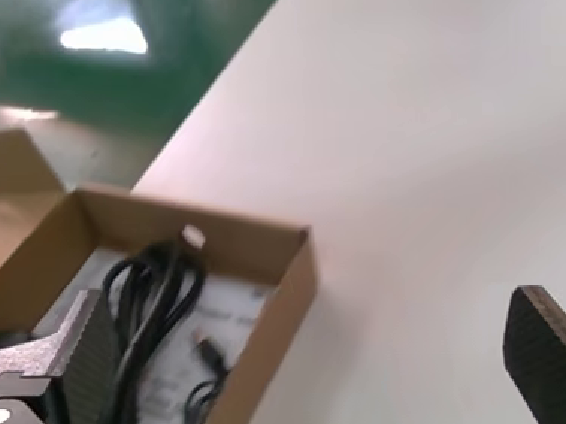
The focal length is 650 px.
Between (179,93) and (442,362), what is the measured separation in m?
1.809

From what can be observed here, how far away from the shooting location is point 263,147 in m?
0.539

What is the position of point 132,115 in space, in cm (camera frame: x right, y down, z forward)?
(-46.7, -29.4, 202.4)

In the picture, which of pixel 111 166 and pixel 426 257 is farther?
pixel 111 166

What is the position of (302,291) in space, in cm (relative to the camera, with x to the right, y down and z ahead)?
(1.1, 4.9, 39.1)

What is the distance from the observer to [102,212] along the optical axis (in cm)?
46.3

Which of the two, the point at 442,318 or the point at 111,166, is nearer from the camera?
the point at 442,318

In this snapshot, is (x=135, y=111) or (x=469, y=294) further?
(x=135, y=111)

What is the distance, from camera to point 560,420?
0.130 meters

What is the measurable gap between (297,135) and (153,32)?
199.6 centimetres

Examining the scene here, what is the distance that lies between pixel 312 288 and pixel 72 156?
65.48 inches

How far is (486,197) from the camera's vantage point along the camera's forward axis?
0.452 metres

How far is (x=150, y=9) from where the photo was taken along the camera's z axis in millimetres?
2526

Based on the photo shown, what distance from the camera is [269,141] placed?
54.5 centimetres

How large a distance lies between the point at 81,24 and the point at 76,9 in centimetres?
15.0

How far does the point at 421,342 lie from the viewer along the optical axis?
0.375m

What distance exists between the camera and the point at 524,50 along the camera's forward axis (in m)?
0.572
